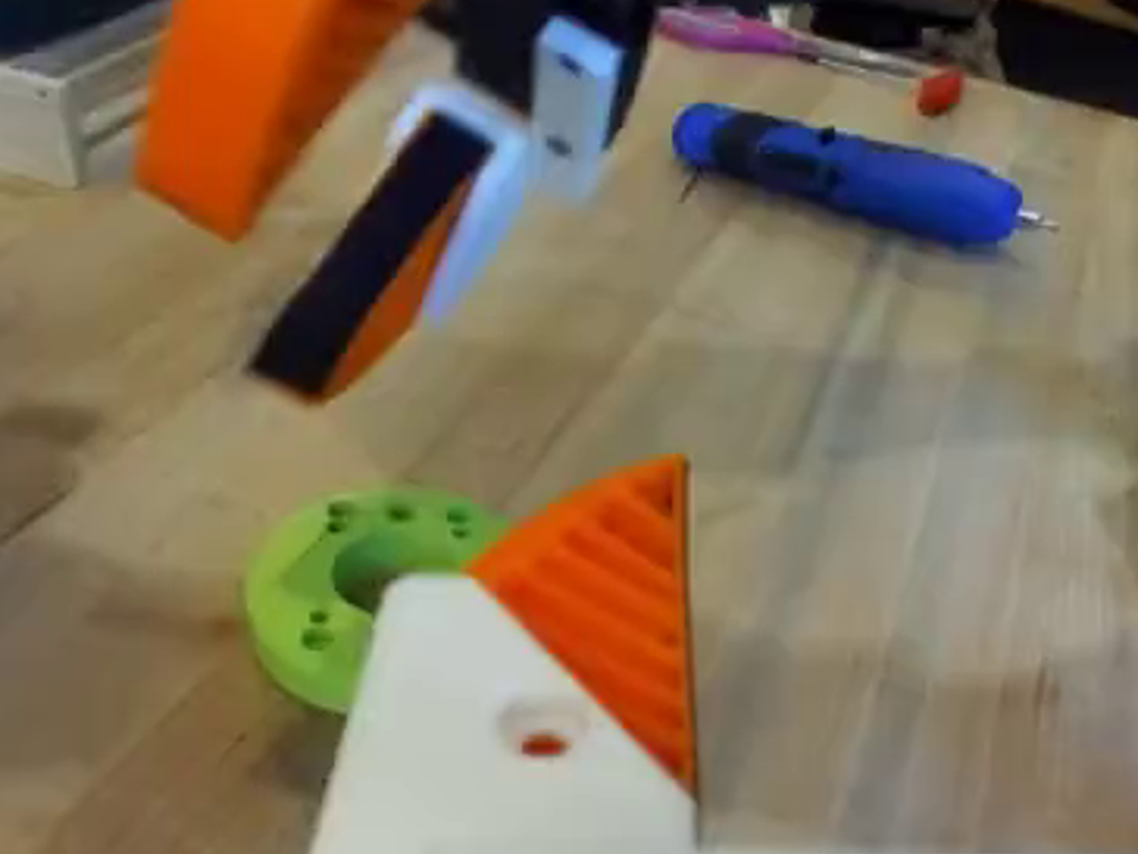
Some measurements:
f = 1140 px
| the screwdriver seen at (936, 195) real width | 4 centimeters |
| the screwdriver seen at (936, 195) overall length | 24 centimeters |
